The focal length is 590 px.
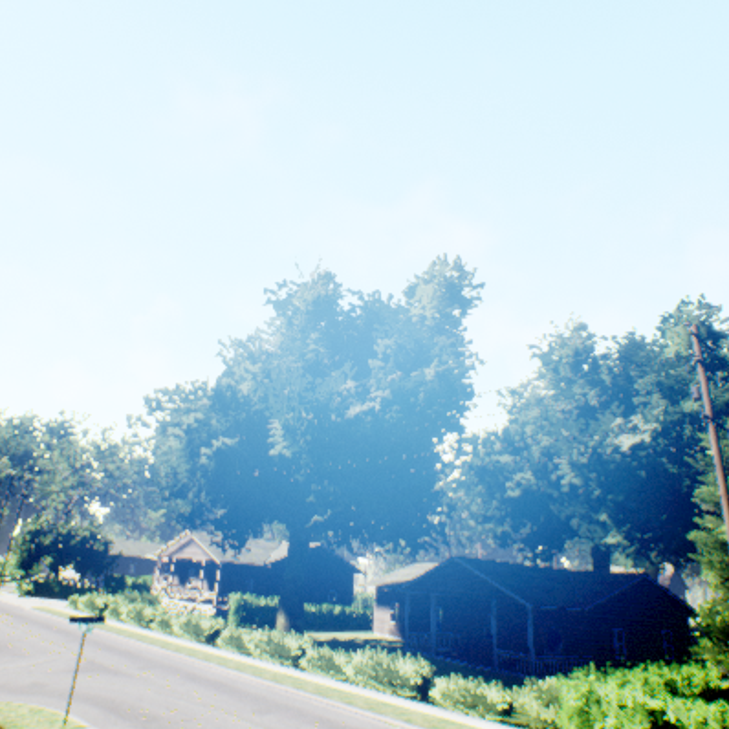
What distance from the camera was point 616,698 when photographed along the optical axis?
18406 millimetres

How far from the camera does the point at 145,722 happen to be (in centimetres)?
1659

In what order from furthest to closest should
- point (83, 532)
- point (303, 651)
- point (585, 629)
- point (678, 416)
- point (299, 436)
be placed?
point (83, 532) > point (678, 416) > point (585, 629) > point (299, 436) > point (303, 651)

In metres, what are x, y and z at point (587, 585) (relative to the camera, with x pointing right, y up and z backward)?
(13.57, -13.60, -38.52)

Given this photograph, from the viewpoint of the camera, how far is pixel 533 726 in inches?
812

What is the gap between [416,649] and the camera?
39.0 meters

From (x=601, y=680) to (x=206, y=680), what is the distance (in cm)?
1429

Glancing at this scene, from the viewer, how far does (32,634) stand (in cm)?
3073

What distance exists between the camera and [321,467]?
32166 mm

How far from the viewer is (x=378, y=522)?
33236 mm

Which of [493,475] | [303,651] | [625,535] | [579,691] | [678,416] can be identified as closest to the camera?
[579,691]

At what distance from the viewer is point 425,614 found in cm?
4585

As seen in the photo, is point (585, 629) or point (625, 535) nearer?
point (585, 629)

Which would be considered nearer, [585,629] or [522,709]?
[522,709]

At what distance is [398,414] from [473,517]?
31013 millimetres

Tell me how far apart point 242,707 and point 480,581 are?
19697 millimetres

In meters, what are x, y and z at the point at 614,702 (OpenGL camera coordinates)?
(7.17, -9.79, -18.43)

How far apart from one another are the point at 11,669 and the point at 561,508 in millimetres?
38611

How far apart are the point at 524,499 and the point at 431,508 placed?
2098 cm

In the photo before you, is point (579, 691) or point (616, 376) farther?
point (616, 376)

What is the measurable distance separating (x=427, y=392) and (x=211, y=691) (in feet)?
56.4

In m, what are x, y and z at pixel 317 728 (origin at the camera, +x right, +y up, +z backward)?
(-1.46, -10.58, -17.96)

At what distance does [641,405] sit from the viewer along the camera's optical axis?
4495cm
